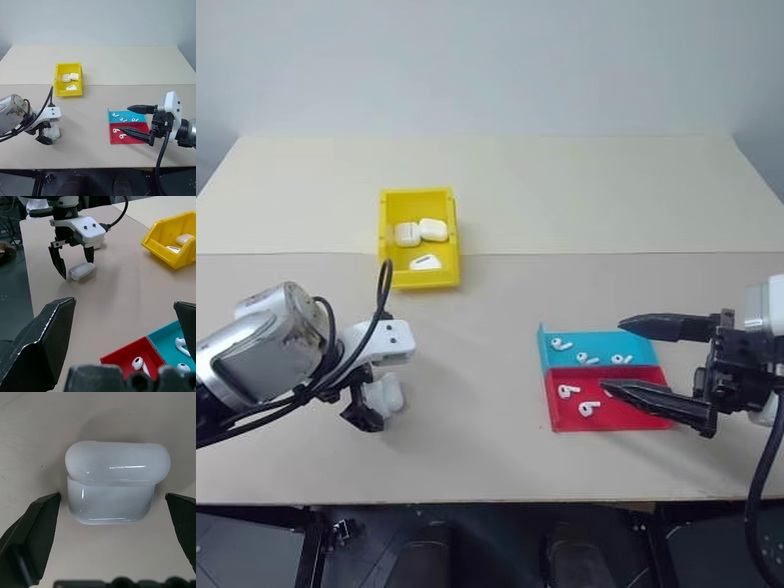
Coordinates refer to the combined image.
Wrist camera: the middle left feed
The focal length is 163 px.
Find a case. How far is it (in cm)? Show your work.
Position in the image: (81, 270)
Endpoints: (70, 276), (93, 263)
Apparent span = sqrt((93 - 70)**2 + (276 - 263)**2) = 26 px
Physical span ~ 6.0 cm
Distance from the camera = focal length * physical span / apparent span = 163 * 6.0 / 26 = 37.6 cm
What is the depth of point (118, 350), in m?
0.22
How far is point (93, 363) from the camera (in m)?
0.24
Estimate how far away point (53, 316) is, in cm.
6.8
